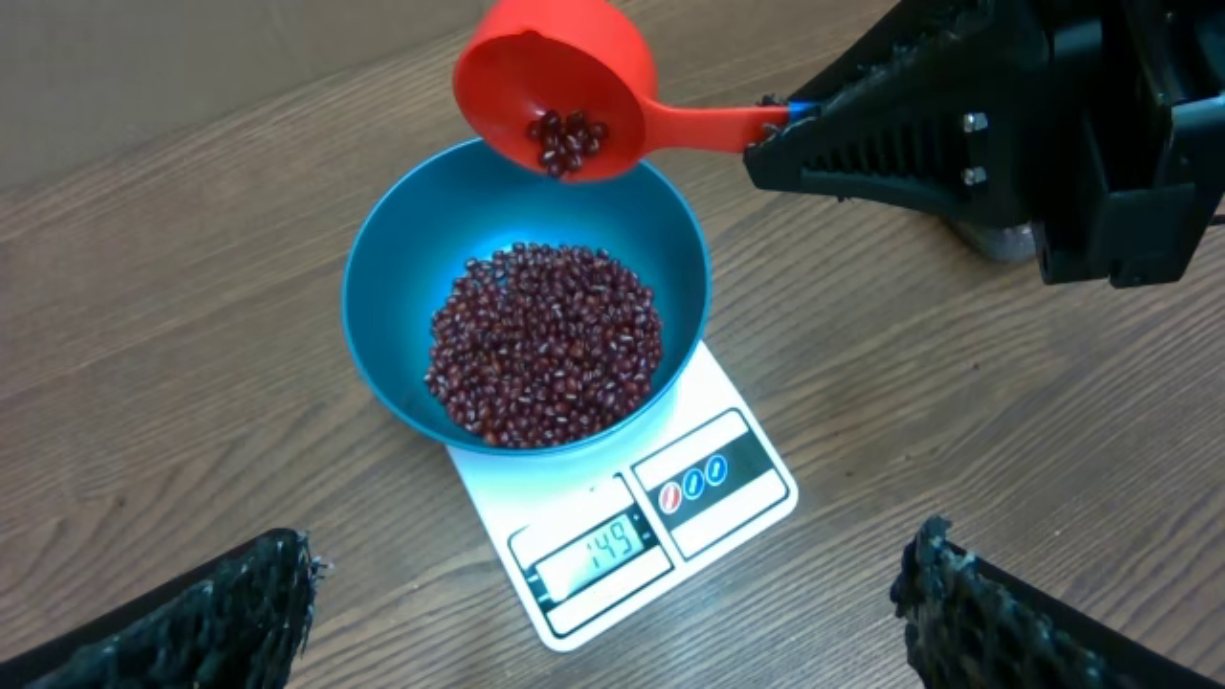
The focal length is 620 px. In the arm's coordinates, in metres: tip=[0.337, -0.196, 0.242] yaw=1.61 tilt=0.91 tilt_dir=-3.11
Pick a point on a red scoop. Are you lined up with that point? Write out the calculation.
Red scoop: at (556, 56)
Spot straight below the gripper: (608, 621)
Error right in the image ≈ -0.017 m
Error up in the image ≈ 0.143 m
Image right, in the arm's axes = (cos(yaw), sin(yaw)) = (cos(1.61), sin(1.61)) = (-0.039, 0.999)
Image up, in the arm's axes = (-sin(yaw), cos(yaw)) = (-0.999, -0.039)
Move = error right × image right + error up × image up = -0.017 × (-0.039, 0.999) + 0.143 × (-0.999, -0.039) = (-0.142, -0.023) m
Goal = tip + move = (0.337, -0.196) + (-0.142, -0.023) = (0.195, -0.219) m
Distance to move = √((-0.142)² + (-0.023)²) = 0.144 m
Lined up (within 0.02 m)? 0.144 ≥ 0.02, so no
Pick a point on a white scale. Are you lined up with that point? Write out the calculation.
White scale: at (632, 508)
Spot straight below the gripper: (608, 621)
Error right in the image ≈ 0.011 m
Error up in the image ≈ 0.055 m
Image right, in the arm's axes = (cos(yaw), sin(yaw)) = (cos(1.61), sin(1.61)) = (-0.039, 0.999)
Image up, in the arm's axes = (-sin(yaw), cos(yaw)) = (-0.999, -0.039)
Move = error right × image right + error up × image up = 0.011 × (-0.039, 0.999) + 0.055 × (-0.999, -0.039) = (-0.055, 0.009) m
Goal = tip + move = (0.337, -0.196) + (-0.055, 0.009) = (0.282, -0.187) m
Distance to move = √((-0.055)² + 0.009²) = 0.056 m
Lined up (within 0.02 m)? 0.056 ≥ 0.02, so no
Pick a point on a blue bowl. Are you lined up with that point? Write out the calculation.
Blue bowl: at (469, 203)
Spot straight below the gripper: (608, 621)
Error right in the image ≈ -0.078 m
Error up in the image ≈ 0.205 m
Image right, in the arm's axes = (cos(yaw), sin(yaw)) = (cos(1.61), sin(1.61)) = (-0.039, 0.999)
Image up, in the arm's axes = (-sin(yaw), cos(yaw)) = (-0.999, -0.039)
Move = error right × image right + error up × image up = -0.078 × (-0.039, 0.999) + 0.205 × (-0.999, -0.039) = (-0.202, -0.086) m
Goal = tip + move = (0.337, -0.196) + (-0.202, -0.086) = (0.135, -0.282) m
Distance to move = √((-0.202)² + (-0.086)²) = 0.220 m
Lined up (within 0.02 m)? 0.220 ≥ 0.02, so no
